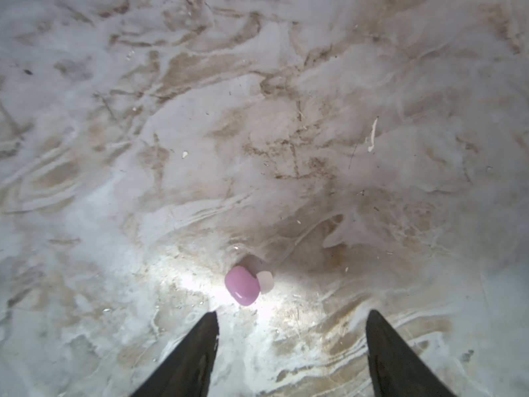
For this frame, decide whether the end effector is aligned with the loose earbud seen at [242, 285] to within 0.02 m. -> no
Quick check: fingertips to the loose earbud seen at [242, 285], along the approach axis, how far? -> 3.1 cm
